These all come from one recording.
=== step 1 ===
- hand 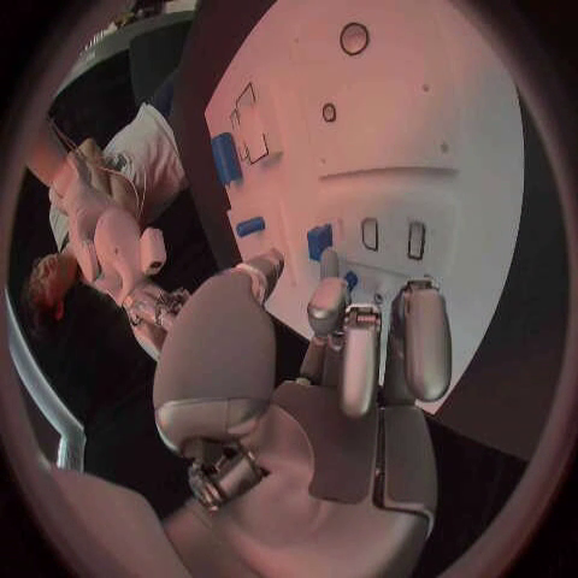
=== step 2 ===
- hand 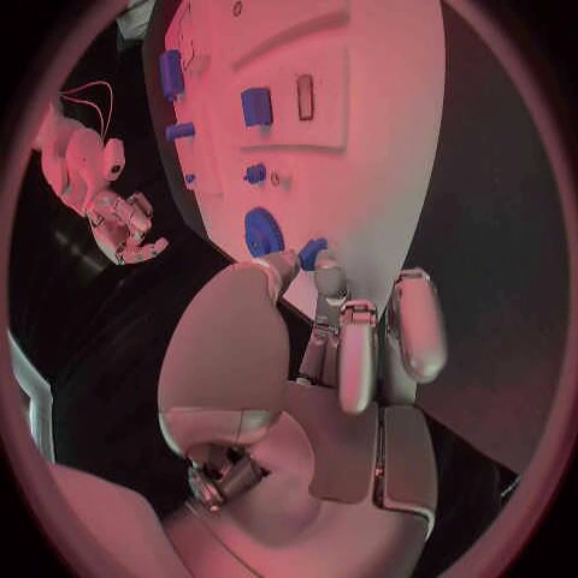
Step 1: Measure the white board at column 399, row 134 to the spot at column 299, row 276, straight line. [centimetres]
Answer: 16.5 cm
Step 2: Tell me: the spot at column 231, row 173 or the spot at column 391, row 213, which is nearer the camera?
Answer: the spot at column 391, row 213
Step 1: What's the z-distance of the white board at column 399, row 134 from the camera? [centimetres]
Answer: 7.5 cm
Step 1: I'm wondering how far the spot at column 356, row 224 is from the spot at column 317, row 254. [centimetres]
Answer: 4.1 cm
